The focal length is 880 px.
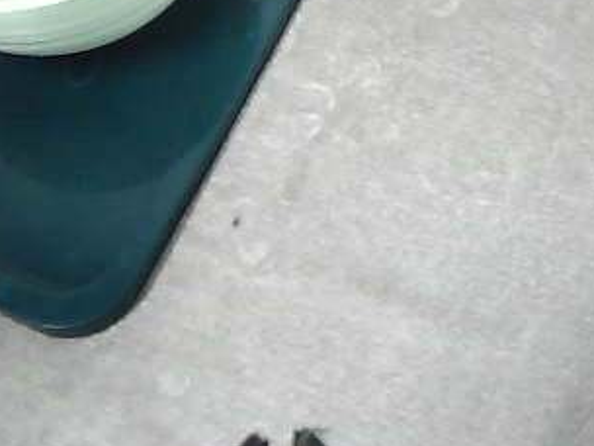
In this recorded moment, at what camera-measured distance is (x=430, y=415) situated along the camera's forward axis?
10.51 inches

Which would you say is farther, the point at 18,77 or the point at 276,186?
the point at 18,77

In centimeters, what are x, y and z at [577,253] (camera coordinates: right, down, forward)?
(9.0, 1.0, 28.6)

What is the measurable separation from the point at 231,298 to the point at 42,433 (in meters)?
0.073

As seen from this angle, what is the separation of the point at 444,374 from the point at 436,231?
0.049 meters

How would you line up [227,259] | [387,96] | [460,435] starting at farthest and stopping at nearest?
[387,96] > [227,259] > [460,435]

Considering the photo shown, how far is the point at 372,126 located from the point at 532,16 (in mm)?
74

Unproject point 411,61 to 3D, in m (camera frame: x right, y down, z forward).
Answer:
(0.042, -0.059, 0.324)

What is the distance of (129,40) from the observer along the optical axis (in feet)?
1.097

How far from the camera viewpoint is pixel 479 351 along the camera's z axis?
0.274m

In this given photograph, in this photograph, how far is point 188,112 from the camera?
1.040ft

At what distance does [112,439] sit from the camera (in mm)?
271

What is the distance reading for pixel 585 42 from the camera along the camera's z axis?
1.056ft

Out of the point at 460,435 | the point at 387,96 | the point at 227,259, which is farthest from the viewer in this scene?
the point at 387,96

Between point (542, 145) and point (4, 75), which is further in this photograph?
point (4, 75)

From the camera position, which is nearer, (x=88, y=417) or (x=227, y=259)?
(x=88, y=417)

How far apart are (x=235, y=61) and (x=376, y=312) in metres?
0.108

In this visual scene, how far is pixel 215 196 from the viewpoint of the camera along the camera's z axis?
0.306 meters

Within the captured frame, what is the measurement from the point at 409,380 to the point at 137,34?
0.166 metres

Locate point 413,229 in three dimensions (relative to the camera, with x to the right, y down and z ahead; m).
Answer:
(0.039, 0.002, 0.294)

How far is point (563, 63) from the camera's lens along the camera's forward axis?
31.9 cm

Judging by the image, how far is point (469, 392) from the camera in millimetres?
269
